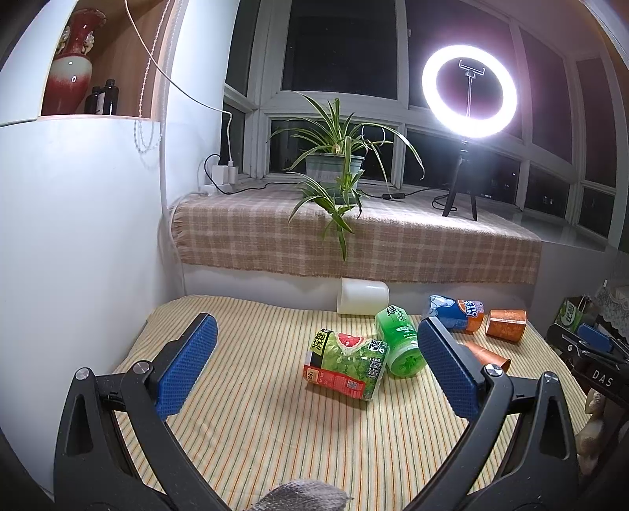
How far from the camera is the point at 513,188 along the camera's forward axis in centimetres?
112.0

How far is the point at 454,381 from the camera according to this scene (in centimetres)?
6.8

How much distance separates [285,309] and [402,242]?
10.77 inches

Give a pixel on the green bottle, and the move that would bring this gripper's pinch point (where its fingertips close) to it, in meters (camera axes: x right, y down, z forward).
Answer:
(399, 340), offset (0.126, 0.101, 0.192)

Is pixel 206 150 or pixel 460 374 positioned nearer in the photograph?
pixel 460 374

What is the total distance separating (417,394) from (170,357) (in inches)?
13.48

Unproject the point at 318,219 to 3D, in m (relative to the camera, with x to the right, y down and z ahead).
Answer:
(0.007, -0.055, 0.458)

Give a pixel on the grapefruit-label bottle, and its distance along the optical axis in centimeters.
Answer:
(346, 370), 26.0 centimeters

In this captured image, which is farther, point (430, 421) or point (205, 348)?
point (430, 421)

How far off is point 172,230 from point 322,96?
0.962 meters

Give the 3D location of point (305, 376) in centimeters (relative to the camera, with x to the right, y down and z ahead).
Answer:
(-1.2, 16.8, 28.3)

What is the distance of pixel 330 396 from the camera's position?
0.287m

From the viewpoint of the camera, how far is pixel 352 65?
96.9 centimetres

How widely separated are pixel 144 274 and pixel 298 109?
39.75 inches

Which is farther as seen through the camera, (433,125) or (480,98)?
(433,125)

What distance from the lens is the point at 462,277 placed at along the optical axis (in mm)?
481

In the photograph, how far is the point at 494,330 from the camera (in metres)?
0.371

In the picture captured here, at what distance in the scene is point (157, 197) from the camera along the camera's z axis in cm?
44.5

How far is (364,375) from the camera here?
0.249 metres
